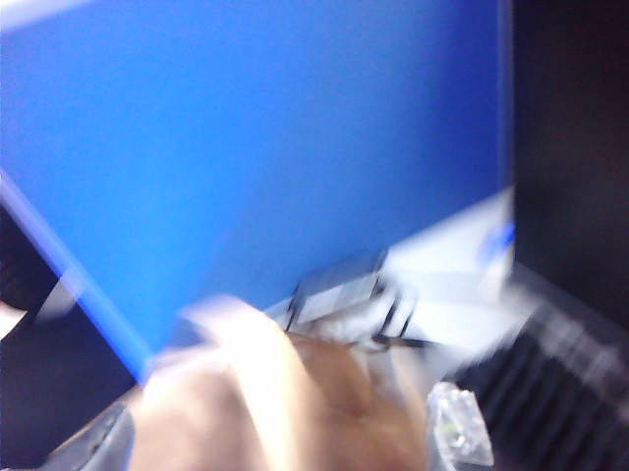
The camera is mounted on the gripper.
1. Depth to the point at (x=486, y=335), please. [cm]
Depth: 54.4 cm.
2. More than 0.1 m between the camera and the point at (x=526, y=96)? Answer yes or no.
Yes
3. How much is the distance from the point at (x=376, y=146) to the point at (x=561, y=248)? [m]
About 0.296 m.
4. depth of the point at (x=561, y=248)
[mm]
Looks like 332 mm.
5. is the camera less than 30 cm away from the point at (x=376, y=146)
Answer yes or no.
No
